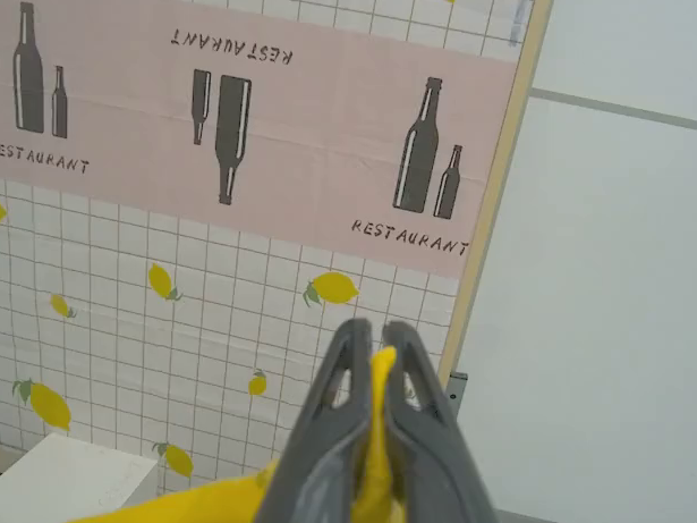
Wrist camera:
The camera sees the white box at (50, 483) at a depth of 93.6 centimetres.
The distance from the camera to point (510, 401) comes out to 105.7 centimetres.
The nearer to the camera, of point (64, 132) and point (449, 23), is point (449, 23).
From the lens, point (155, 453) is about 101.7 centimetres away.
Point (365, 222) and the white box at (50, 483) sit about 69.5 centimetres from each other.
In this image, the depth of point (665, 170) is roughly 88.9 centimetres.
Point (688, 125) lies at roughly 86.5 centimetres from the camera.
A straight line from point (510, 401) to point (155, 453) would be 67.0 centimetres long.
